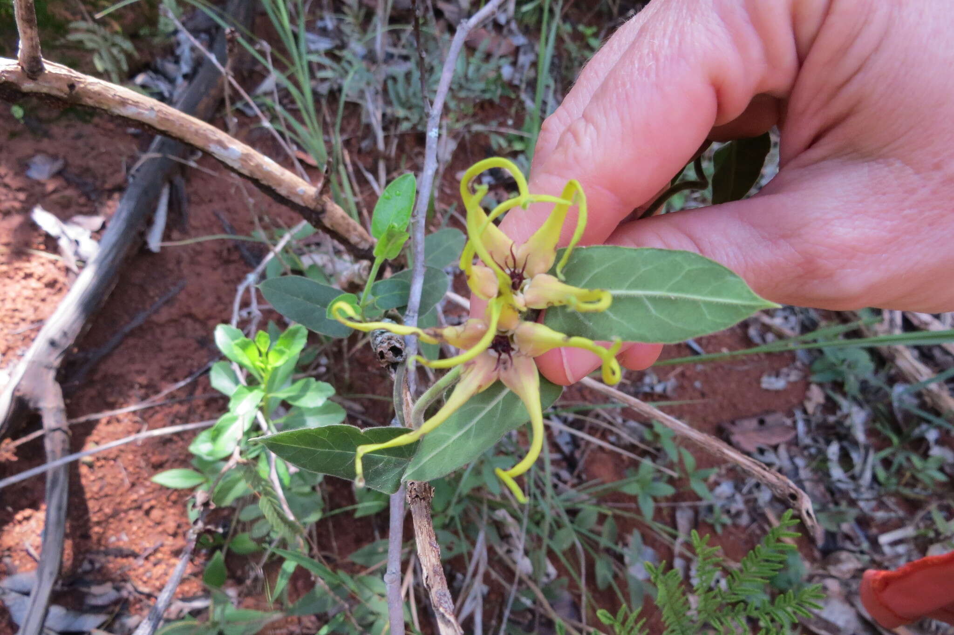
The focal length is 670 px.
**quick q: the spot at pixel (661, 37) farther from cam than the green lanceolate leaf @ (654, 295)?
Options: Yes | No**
Yes

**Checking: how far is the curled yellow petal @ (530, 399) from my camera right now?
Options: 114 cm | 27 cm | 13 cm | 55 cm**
13 cm

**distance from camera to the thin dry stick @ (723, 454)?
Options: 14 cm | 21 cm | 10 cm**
21 cm

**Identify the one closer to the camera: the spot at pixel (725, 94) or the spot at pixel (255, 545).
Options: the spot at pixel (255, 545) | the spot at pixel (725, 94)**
the spot at pixel (725, 94)

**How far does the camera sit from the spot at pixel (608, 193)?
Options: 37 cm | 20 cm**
20 cm

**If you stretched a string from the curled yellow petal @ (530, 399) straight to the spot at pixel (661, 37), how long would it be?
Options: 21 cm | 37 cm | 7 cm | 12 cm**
12 cm

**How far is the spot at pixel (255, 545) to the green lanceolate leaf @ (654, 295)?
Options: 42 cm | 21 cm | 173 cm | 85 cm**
21 cm

